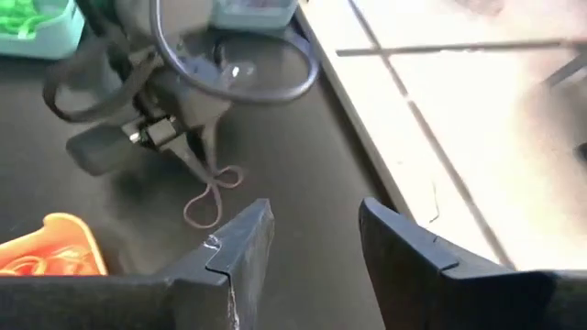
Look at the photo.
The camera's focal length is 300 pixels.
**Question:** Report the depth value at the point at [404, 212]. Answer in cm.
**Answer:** approx. 38.5 cm

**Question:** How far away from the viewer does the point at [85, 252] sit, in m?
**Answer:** approx. 0.262 m

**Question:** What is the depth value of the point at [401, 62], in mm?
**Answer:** approx. 1926 mm

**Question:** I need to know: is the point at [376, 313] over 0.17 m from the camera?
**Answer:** yes

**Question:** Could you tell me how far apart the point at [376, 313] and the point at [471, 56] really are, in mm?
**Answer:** approx. 2425 mm

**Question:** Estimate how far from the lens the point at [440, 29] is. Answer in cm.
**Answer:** approx. 223.2 cm

